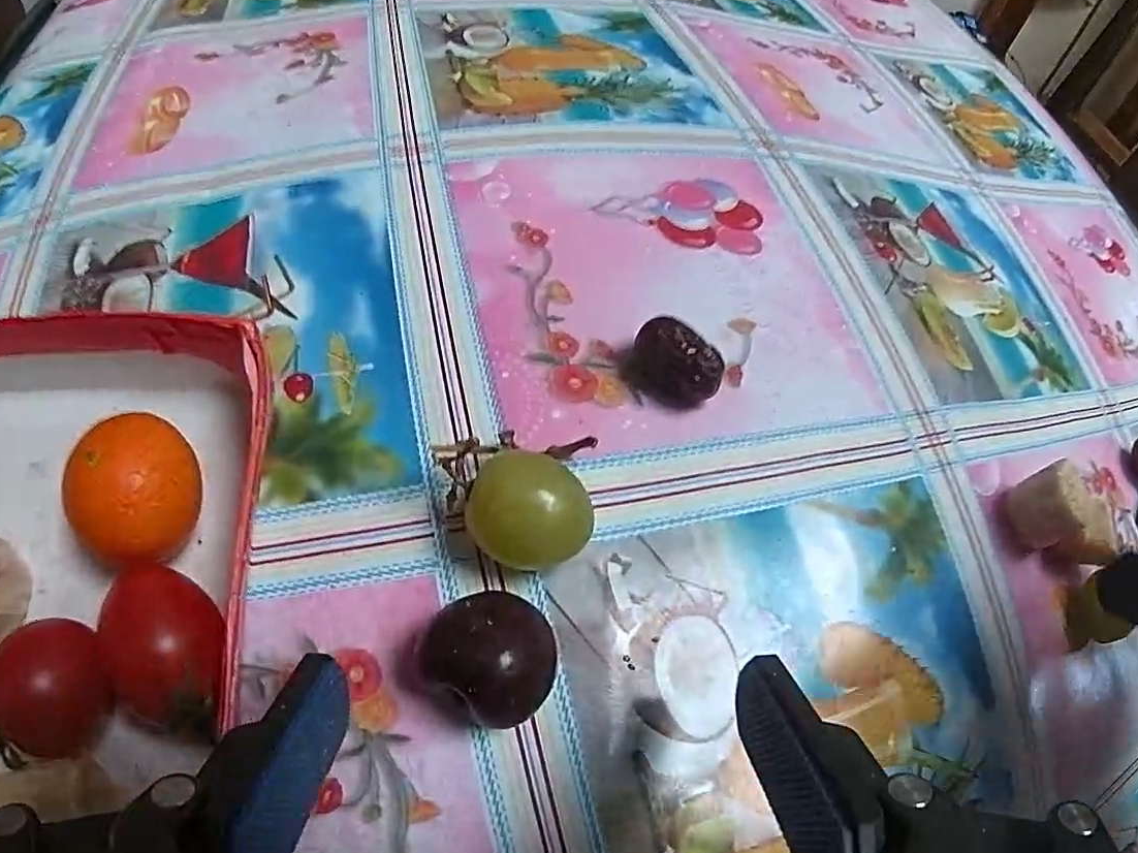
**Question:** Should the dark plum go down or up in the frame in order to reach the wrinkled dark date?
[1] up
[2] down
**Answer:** 1

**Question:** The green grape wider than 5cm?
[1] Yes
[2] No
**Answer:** 2

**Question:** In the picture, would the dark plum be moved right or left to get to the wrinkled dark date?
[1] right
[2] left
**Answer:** 1

